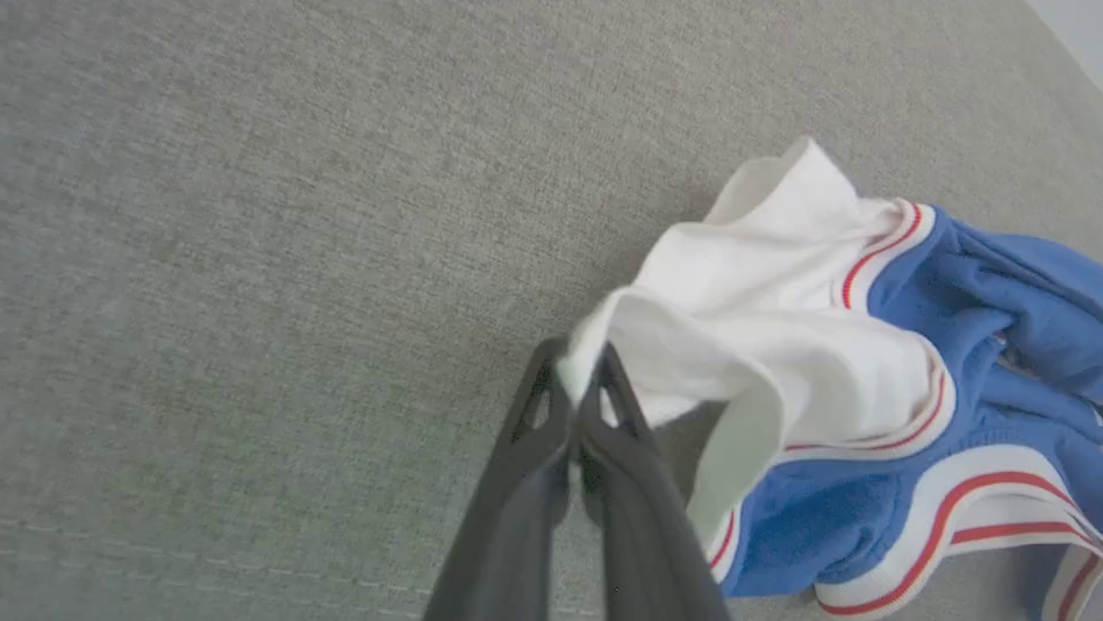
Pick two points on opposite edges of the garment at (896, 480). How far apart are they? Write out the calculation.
Real size ≈ 13.3 cm
Endpoints: (841, 617), (998, 235)
Apparent size = √((998 - 841)² + (617 - 235)²) = 413 px
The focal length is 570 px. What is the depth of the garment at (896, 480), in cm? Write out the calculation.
Depth = focal length · real size / apparent size = 570 · 13.3 / 413 = 18.4 cm
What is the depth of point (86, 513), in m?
0.107
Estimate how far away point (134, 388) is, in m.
0.110
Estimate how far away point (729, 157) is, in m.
0.182
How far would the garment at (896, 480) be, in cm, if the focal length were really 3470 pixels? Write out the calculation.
Depth = focal length · real size / apparent size = 3470 · 13.3 / 413 = 111.7 cm
